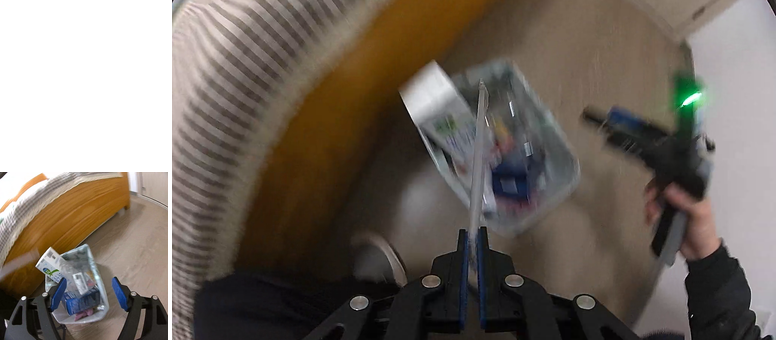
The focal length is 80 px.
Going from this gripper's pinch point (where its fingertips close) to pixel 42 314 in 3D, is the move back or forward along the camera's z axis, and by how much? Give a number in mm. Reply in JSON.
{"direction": "back", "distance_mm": 81}

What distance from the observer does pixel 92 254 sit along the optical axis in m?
0.512

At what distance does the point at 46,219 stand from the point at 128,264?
0.468m

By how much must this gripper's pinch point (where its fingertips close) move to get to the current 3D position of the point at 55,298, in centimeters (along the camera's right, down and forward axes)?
(-4.3, 0.6, -5.2)

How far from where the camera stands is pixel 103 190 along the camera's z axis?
1.110ft

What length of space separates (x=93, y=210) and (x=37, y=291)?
2.342 ft

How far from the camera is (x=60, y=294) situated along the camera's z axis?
90 mm

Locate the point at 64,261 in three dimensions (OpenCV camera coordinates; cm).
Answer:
(-7.7, 2.2, 30.8)

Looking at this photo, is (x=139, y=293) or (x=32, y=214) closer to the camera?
(x=32, y=214)

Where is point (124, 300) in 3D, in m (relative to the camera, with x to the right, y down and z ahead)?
(0.042, 0.048, 0.067)

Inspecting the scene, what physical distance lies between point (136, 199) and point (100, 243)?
2.717 ft

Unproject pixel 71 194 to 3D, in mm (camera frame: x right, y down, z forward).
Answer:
(-61, -266, 269)

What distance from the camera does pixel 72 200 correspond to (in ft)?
0.966

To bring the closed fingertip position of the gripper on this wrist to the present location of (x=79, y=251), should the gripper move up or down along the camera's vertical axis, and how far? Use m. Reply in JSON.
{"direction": "up", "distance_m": 0.060}

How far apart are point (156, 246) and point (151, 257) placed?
0.102m

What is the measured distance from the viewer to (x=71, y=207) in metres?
0.320

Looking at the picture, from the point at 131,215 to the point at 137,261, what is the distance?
0.442 meters

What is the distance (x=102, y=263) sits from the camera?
1.512 feet

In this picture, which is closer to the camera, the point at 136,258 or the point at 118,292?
the point at 118,292

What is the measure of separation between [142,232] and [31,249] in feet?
2.264

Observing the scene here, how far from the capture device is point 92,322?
1.052ft

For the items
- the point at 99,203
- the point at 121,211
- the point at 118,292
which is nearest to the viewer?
the point at 118,292

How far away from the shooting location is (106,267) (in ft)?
1.453

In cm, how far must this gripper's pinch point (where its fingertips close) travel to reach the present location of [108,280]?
31.8

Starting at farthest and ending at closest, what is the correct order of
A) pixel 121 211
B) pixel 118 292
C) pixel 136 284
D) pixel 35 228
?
pixel 121 211
pixel 136 284
pixel 35 228
pixel 118 292

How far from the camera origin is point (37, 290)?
521 mm

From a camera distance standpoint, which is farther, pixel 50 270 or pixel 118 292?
pixel 50 270
